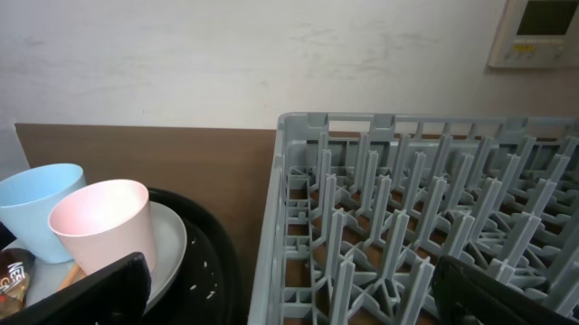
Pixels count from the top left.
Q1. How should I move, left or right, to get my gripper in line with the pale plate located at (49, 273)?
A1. Left

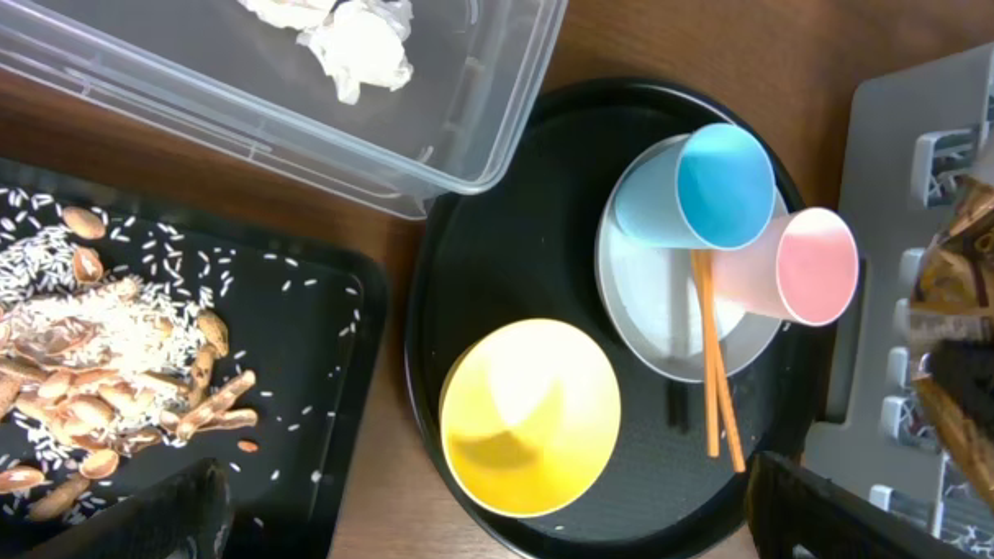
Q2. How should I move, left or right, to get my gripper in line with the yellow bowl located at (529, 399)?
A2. Right

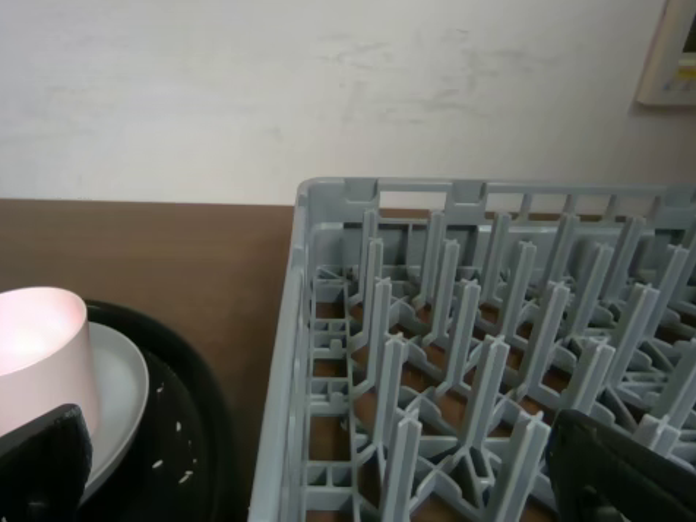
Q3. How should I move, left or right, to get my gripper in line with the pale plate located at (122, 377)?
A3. Left

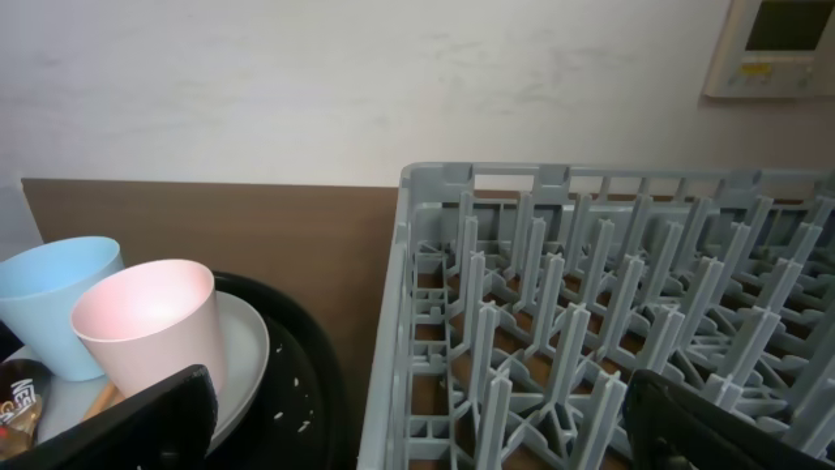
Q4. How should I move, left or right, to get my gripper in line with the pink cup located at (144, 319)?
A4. Left

